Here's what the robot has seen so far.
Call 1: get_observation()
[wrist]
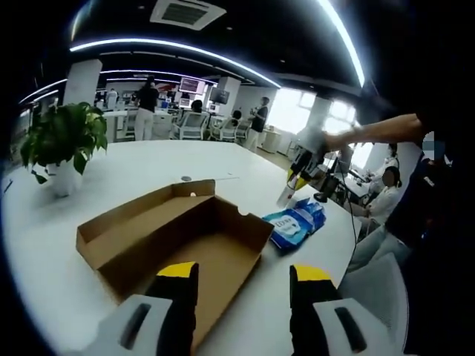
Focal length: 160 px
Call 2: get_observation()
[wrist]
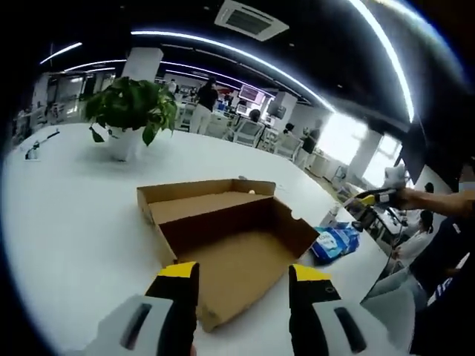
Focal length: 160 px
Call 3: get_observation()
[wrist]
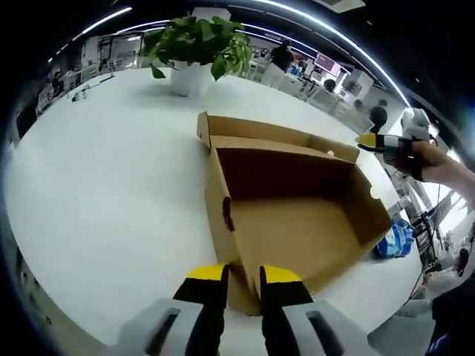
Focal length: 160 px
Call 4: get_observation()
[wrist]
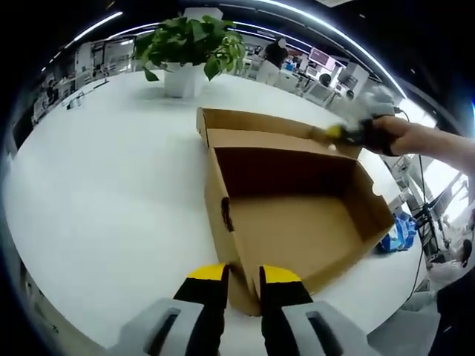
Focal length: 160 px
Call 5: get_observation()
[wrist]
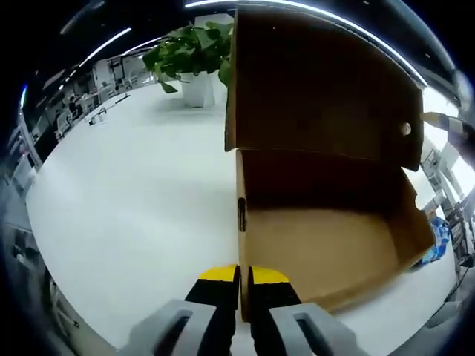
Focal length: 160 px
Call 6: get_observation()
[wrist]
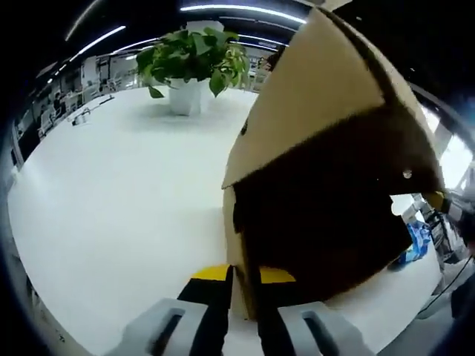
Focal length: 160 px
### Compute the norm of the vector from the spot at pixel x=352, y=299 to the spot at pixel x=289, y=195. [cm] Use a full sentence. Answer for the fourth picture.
The Euclidean distance from the spot at pixel x=352, y=299 to the spot at pixel x=289, y=195 measures 21.9 cm.

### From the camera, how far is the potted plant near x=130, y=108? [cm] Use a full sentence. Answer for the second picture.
From the lens, the potted plant near x=130, y=108 is about 29.7 cm away.

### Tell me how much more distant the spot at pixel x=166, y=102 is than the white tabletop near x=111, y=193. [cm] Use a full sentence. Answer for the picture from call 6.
Measured from the camera, the spot at pixel x=166, y=102 sits behind the white tabletop near x=111, y=193 by 31.9 cm.

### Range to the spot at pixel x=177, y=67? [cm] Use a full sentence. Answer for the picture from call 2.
The estimated depth of the spot at pixel x=177, y=67 from the camera is 424.3 cm.

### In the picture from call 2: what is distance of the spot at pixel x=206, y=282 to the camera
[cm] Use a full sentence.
The depth at the spot at pixel x=206, y=282 is 22.8 cm.

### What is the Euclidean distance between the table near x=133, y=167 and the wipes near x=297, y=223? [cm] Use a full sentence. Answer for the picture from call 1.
The actual distance between the table near x=133, y=167 and the wipes near x=297, y=223 is close to 65.3 cm.

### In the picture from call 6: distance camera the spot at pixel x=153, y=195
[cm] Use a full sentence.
The camera sees the spot at pixel x=153, y=195 at a depth of 21.9 cm.

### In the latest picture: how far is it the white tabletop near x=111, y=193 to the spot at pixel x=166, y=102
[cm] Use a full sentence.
The Euclidean distance from the white tabletop near x=111, y=193 to the spot at pixel x=166, y=102 measures 51.2 cm.

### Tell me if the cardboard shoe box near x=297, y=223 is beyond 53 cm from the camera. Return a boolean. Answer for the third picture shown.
False

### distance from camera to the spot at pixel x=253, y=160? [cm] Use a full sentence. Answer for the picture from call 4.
The z-distance from the camera to the spot at pixel x=253, y=160 is 18.1 cm.

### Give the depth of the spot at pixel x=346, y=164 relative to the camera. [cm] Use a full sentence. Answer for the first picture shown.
The distance between the camera and the spot at pixel x=346, y=164 comes out to 100.4 cm.

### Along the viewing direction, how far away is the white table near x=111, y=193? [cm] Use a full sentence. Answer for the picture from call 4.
The white table near x=111, y=193 lies at roughly 17.4 cm from the camera.

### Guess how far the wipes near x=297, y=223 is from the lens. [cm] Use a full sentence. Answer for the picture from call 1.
The distance from the camera to the wipes near x=297, y=223 is 45.2 cm.

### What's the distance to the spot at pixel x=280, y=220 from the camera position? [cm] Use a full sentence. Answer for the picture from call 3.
The photo places the spot at pixel x=280, y=220 at a depth of 21.6 cm.

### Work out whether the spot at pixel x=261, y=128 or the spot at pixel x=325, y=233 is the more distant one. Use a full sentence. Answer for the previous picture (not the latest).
Of the two, the spot at pixel x=261, y=128 and the spot at pixel x=325, y=233, the farther is the spot at pixel x=325, y=233.

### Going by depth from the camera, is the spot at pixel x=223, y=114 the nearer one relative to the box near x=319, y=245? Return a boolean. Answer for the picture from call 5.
False

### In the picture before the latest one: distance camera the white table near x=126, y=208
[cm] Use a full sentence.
The depth of the white table near x=126, y=208 is 20.5 cm.

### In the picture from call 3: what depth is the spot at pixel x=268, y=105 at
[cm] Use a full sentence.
The camera is separated from the spot at pixel x=268, y=105 by 55.5 cm.

